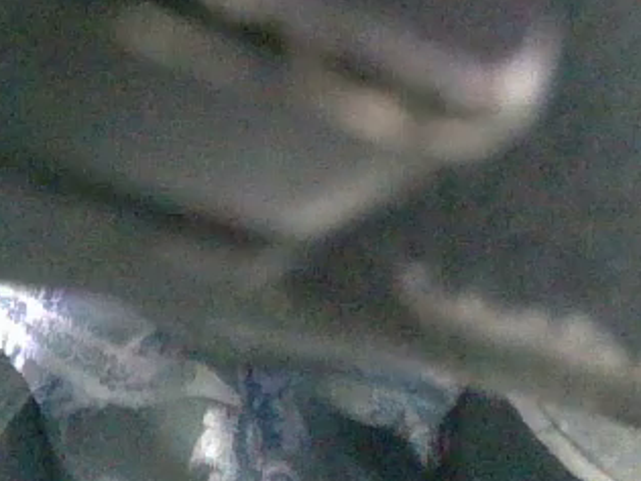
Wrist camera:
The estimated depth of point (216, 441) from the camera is 11.2 centimetres.
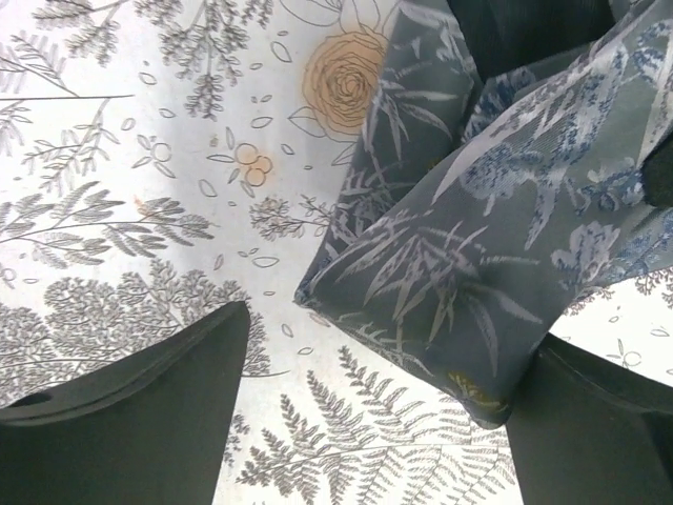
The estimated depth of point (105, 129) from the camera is 19.8 centimetres.
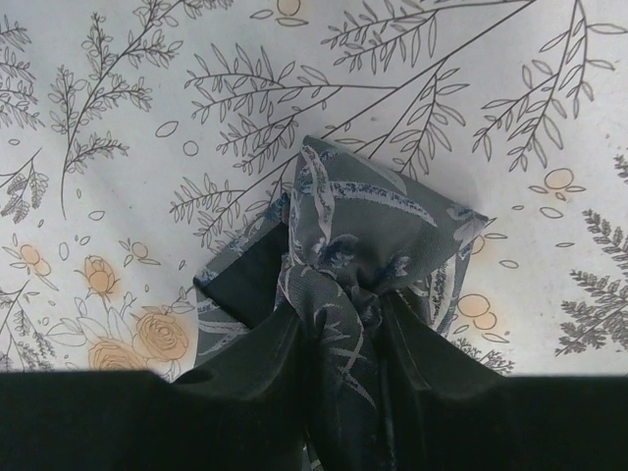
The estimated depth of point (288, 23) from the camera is 13.3 centimetres.
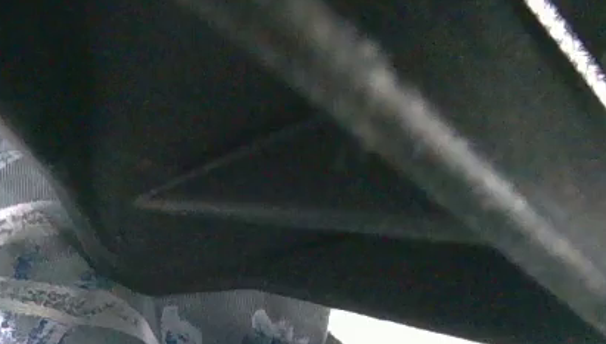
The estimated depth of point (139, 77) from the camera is 5.9 centimetres.
